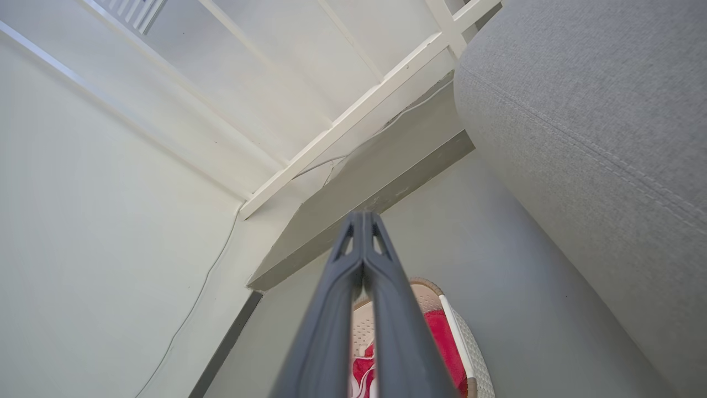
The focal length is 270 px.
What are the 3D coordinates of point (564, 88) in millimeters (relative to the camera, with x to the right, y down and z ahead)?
(177, -91, 222)

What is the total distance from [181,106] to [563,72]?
94.9cm

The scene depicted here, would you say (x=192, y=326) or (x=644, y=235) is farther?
(x=192, y=326)

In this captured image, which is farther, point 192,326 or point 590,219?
point 192,326

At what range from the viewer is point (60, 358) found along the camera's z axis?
25.68 inches

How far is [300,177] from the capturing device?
1.07 m

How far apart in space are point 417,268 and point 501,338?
0.725 feet

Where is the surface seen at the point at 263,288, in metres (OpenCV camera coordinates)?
(-0.332, 0.337, 0.991)

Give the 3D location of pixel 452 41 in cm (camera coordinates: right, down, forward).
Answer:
(24.9, -39.4, 67.7)

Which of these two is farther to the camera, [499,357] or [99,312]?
[99,312]

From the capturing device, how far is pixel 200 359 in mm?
888

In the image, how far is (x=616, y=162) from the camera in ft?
0.57

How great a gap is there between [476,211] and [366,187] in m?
0.33

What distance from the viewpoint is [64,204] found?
0.67 metres

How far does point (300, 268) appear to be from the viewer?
0.94 metres

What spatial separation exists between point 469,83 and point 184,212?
0.87 meters

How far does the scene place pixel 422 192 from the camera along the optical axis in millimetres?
742

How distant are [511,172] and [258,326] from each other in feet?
3.00

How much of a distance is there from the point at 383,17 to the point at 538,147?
0.79 m

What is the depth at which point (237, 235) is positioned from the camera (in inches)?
37.26

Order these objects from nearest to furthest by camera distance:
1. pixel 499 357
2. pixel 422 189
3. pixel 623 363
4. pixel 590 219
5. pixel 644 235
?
1. pixel 644 235
2. pixel 590 219
3. pixel 623 363
4. pixel 499 357
5. pixel 422 189

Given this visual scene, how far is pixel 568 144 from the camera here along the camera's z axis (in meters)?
0.21

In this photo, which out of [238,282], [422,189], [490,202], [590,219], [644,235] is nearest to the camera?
[644,235]
